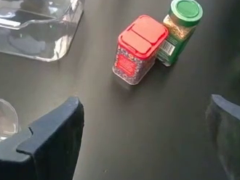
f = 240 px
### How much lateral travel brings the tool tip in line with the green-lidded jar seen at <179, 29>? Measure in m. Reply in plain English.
Roughly 0.065 m to the right for the green-lidded jar seen at <179, 29>.

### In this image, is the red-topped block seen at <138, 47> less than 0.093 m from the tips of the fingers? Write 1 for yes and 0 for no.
0

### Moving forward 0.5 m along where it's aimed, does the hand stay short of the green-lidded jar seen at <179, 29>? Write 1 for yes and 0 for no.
0

